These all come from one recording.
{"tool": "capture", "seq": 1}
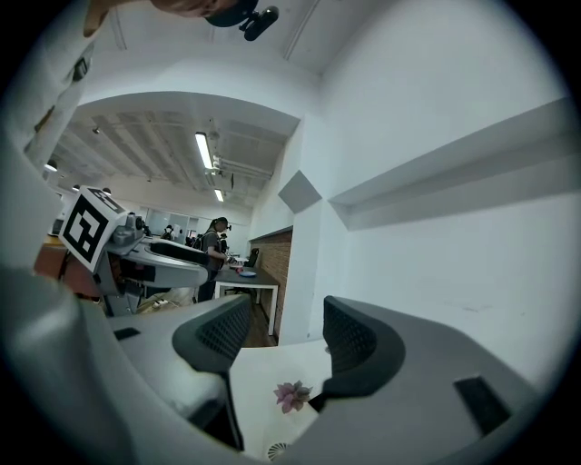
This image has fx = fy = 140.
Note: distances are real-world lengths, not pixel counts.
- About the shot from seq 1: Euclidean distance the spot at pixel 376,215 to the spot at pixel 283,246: 55 inches
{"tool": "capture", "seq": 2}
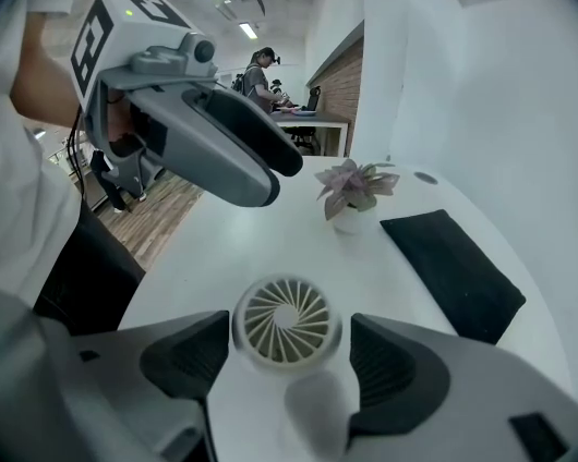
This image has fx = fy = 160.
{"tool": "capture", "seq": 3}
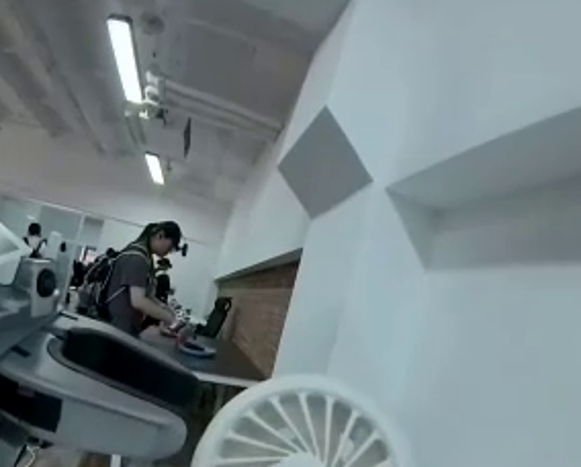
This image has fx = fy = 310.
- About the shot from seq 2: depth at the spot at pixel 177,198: 69 inches
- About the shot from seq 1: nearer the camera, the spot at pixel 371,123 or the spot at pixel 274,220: The spot at pixel 371,123
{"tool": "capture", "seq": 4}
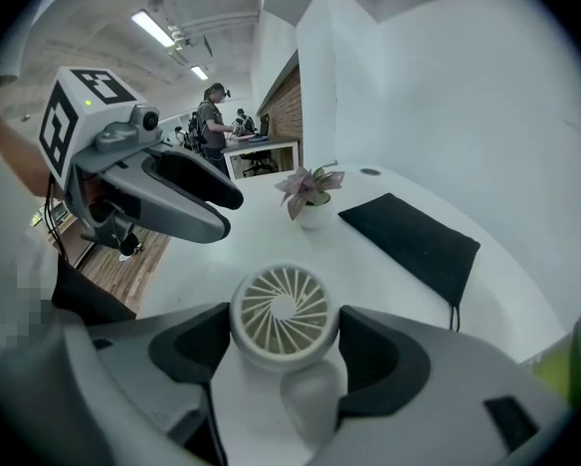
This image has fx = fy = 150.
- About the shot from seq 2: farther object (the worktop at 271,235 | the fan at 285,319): The worktop
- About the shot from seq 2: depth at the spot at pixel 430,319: 5 inches
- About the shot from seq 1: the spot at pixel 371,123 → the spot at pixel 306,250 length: 29 inches
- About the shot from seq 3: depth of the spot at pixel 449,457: 16 inches
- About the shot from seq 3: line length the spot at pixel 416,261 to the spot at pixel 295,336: 17 inches
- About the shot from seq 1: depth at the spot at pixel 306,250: 32 inches
